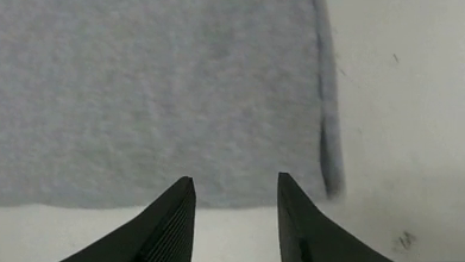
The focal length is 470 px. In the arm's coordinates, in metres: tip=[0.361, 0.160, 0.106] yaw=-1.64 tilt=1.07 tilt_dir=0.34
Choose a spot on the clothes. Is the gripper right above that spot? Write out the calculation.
Clothes: pixel (119, 26)
Spot straight below the gripper: (347, 173)
Error right in the image ≈ -0.155 m
Error up in the image ≈ 0.095 m
Image right, in the arm's axes = (cos(yaw), sin(yaw)) = (cos(-1.64), sin(-1.64)) = (-0.069, -0.998)
Image up, in the arm's axes = (-sin(yaw), cos(yaw)) = (0.998, -0.069)
Move = error right * image right + error up * image up = -0.155 * (-0.069, -0.998) + 0.095 * (0.998, -0.069) = (0.106, 0.148) m
Goal = tip + move = (0.361, 0.160) + (0.106, 0.148) = (0.467, 0.308) m
Length of the move = sqrt(0.106^2 + 0.148^2) = 0.182 m
Lined up (within 0.02 m)? 0.182 >= 0.02, so no
